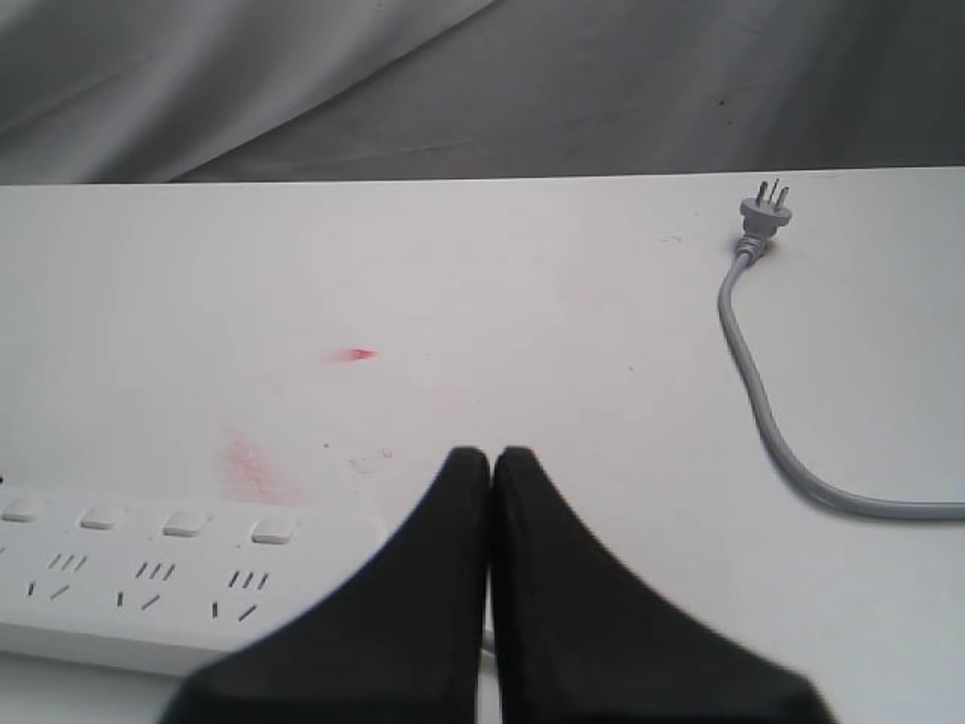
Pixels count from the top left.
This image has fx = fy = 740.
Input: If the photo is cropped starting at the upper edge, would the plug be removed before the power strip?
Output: yes
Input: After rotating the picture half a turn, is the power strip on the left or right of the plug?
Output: right
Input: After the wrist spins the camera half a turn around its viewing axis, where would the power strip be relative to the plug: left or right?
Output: right
